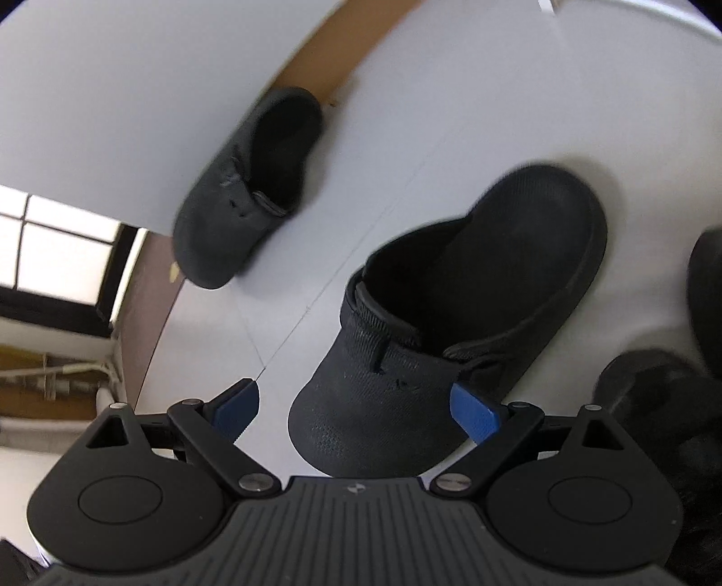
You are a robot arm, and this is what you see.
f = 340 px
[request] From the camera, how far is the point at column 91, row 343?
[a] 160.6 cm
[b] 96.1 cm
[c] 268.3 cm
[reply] [b]
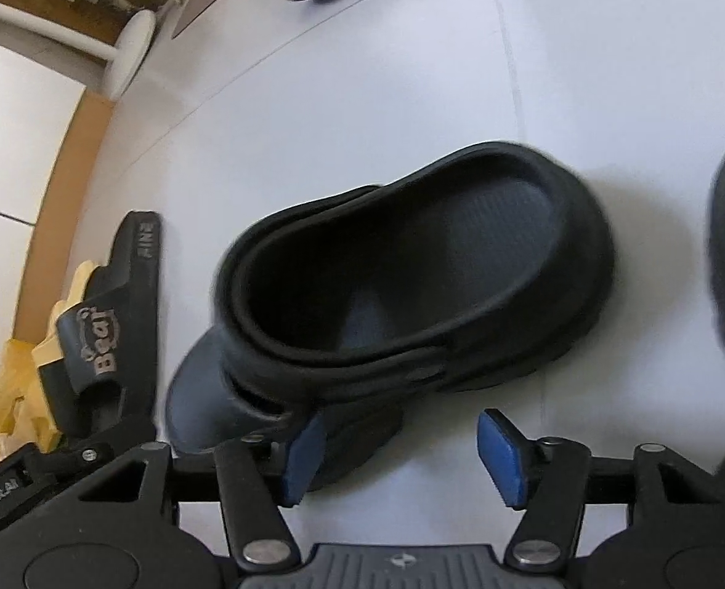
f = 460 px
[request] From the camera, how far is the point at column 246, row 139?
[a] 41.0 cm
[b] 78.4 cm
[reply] [a]
